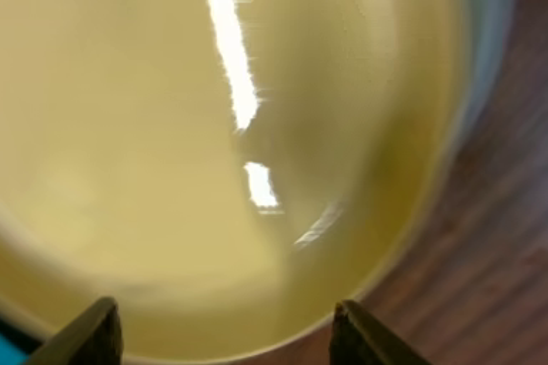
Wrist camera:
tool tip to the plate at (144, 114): 9.0 cm
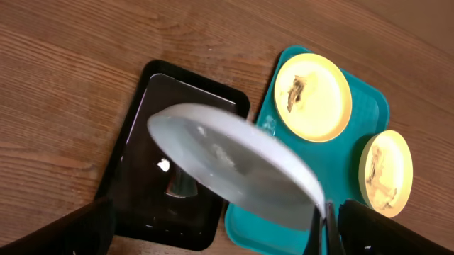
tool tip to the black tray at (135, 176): 31.5 cm
